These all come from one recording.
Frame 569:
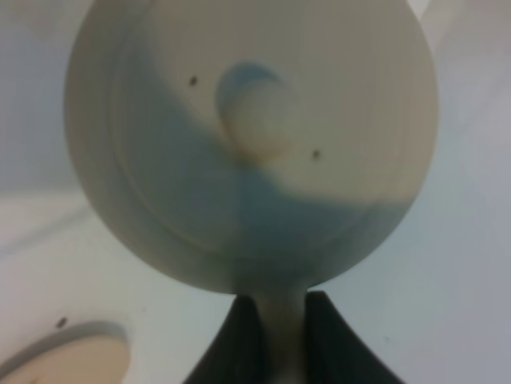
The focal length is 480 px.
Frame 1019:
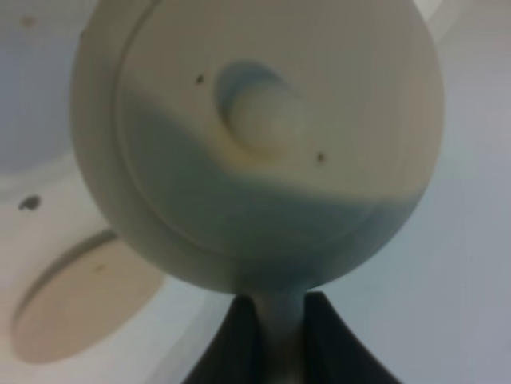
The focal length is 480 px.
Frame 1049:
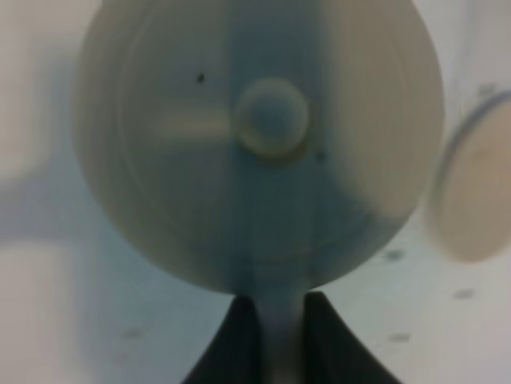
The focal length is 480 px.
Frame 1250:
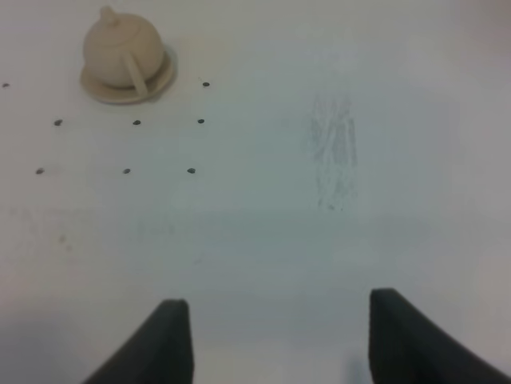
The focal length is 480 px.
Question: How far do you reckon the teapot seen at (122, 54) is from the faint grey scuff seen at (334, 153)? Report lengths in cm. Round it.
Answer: 24cm

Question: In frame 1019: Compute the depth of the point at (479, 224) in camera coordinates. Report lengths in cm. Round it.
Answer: 44cm

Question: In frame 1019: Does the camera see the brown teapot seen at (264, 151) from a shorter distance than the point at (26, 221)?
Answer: yep

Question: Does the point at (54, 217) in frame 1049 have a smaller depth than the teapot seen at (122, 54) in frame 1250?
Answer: yep

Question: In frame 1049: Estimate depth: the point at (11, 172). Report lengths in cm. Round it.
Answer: 17cm

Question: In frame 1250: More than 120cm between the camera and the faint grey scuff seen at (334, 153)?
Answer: nope

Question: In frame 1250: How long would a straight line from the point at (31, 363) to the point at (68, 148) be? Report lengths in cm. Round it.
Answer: 22cm

